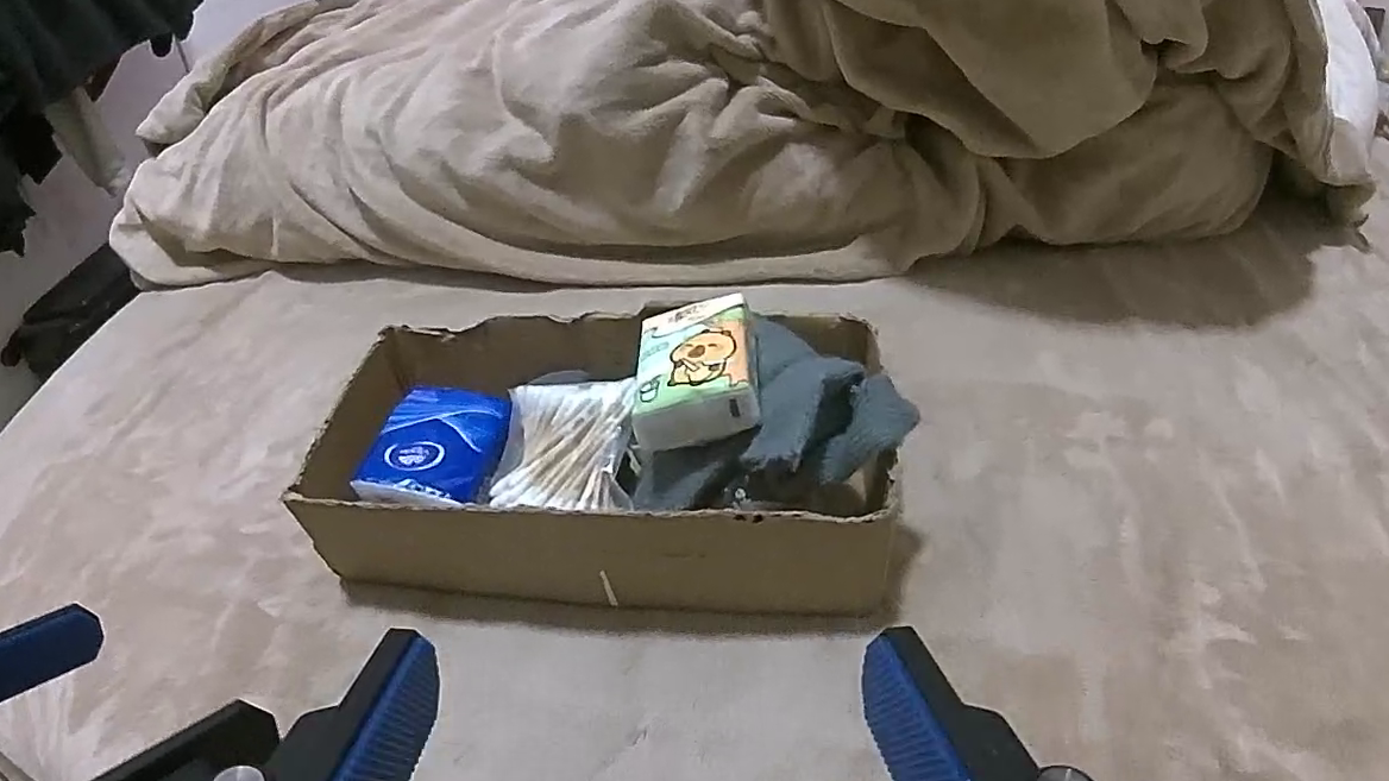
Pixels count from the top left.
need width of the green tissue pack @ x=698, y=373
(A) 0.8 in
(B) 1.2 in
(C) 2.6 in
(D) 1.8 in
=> D
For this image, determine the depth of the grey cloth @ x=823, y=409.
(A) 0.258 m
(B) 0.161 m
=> A
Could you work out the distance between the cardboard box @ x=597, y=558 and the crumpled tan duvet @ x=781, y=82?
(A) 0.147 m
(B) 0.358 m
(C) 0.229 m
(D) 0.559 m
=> B
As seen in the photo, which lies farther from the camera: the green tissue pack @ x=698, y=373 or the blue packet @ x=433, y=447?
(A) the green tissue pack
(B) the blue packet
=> B
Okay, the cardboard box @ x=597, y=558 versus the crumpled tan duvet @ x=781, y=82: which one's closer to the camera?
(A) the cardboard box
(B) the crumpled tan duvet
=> A
